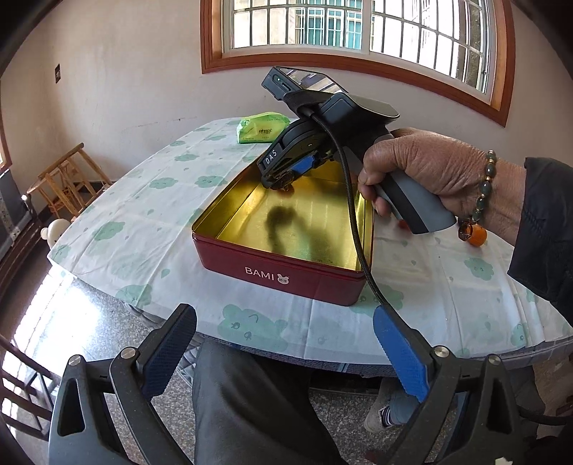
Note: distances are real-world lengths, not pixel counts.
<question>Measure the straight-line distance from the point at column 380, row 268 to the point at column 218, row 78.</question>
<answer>110.1 centimetres.</answer>
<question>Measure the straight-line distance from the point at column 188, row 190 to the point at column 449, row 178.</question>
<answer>37.1 centimetres.</answer>
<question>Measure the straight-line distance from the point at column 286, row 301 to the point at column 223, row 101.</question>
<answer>107.3 centimetres.</answer>
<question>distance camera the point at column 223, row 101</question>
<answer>90.0 centimetres.</answer>
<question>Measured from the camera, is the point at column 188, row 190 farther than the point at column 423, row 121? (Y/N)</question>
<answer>N.</answer>
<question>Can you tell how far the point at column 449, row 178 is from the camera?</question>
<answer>11.8 centimetres.</answer>
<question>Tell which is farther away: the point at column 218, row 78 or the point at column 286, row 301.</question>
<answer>The point at column 218, row 78.</answer>
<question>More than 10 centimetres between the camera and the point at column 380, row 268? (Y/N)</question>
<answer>Y.</answer>
